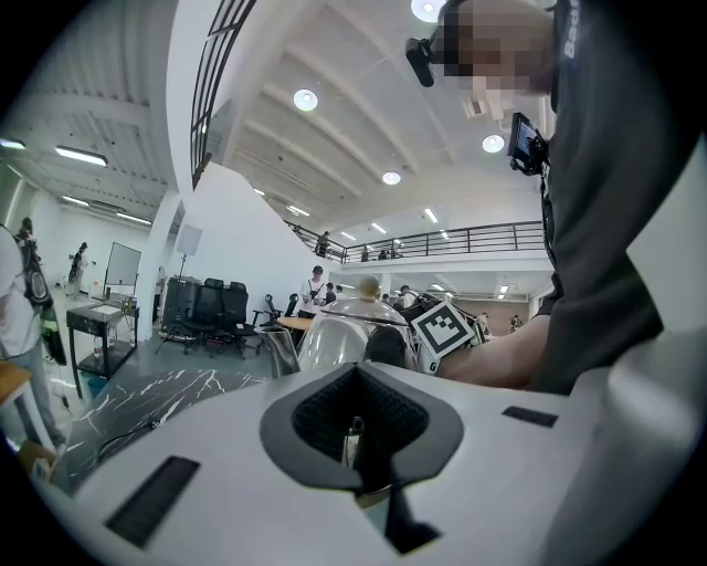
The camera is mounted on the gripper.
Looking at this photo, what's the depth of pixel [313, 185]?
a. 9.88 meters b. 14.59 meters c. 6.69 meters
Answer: c
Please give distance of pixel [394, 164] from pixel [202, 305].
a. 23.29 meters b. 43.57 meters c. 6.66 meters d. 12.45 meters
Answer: c
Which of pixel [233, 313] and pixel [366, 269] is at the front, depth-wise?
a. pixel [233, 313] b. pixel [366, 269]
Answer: a
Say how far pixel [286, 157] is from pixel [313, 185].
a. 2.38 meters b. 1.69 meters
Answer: b
